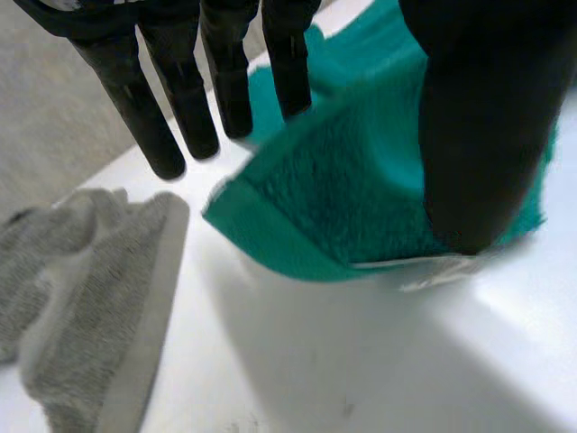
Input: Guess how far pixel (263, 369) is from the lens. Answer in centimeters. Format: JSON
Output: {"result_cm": 15.7}
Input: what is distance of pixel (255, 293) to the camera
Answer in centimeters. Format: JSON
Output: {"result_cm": 19.5}
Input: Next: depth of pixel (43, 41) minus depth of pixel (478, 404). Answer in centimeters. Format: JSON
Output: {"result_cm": 39.6}
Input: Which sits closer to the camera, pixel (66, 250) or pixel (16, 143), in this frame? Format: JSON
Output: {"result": "pixel (66, 250)"}
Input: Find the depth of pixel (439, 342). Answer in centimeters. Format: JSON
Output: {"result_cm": 13.1}
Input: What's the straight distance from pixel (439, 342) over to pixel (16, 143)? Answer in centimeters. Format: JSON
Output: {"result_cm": 64.9}
